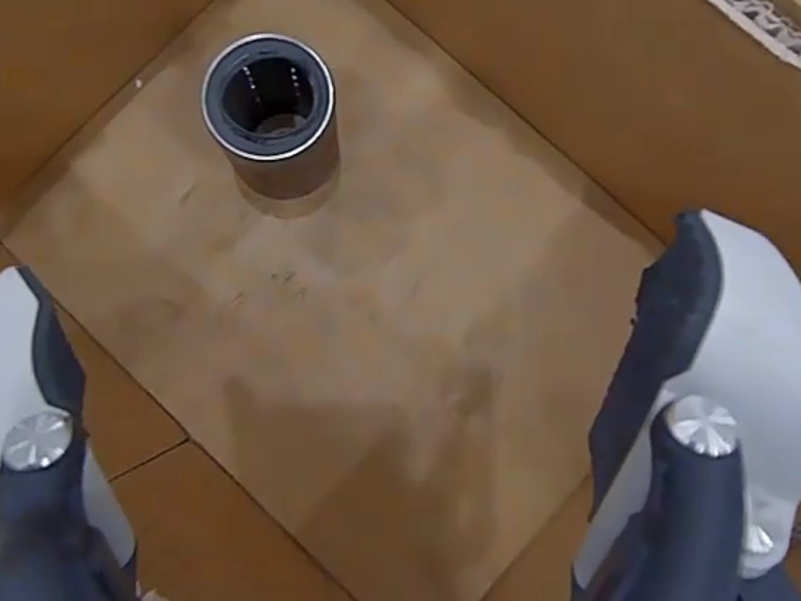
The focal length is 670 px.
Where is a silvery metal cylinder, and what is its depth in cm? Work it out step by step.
Location: (270, 95)
Edges: (207, 121), (334, 112)
Span in pixels = sqrt((334 - 207)^2 + (121 - 112)^2) = 127 px
Physical span ≈ 4.8 cm
Depth = focal length * physical span / span in pixels = 670 * 4.8 / 127 = 25.3 cm
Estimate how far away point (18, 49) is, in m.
0.25
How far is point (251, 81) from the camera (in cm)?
26.6
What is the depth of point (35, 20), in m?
0.24
